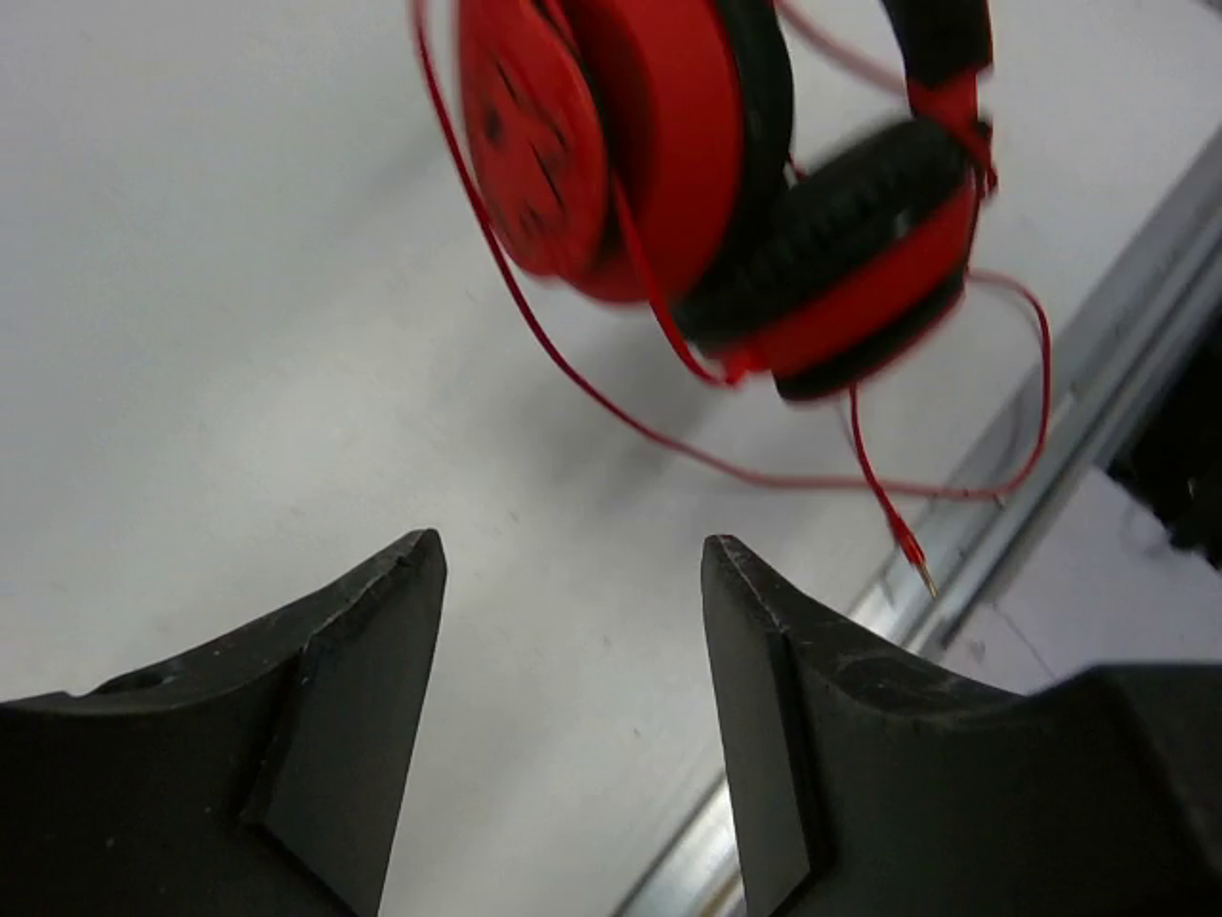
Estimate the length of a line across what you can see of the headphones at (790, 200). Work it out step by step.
True size ≈ 15.2 cm
Endpoints: (474, 200), (984, 200)
Size in the image = 984 - 474 = 510 px
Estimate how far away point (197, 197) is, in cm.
36.4
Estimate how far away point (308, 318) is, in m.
0.351
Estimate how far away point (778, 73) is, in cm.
17.5
